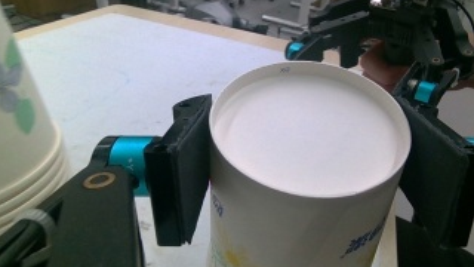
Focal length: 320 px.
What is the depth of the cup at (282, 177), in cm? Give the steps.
True size ≈ 5.0 cm
Edges: (211, 176), (397, 180)
Apparent size = √((397 - 211)² + (180 - 176)²) = 186 px
Depth = focal length × true size / apparent size = 320 × 5.0 / 186 = 8.6 cm
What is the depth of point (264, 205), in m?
0.081
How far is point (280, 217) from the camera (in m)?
0.080
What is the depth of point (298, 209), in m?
0.078
